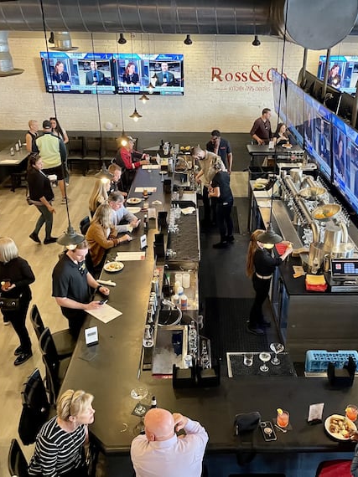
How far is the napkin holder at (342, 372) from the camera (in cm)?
369.9
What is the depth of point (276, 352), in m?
4.164
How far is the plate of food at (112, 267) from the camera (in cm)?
550.0
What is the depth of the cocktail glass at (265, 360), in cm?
411.3
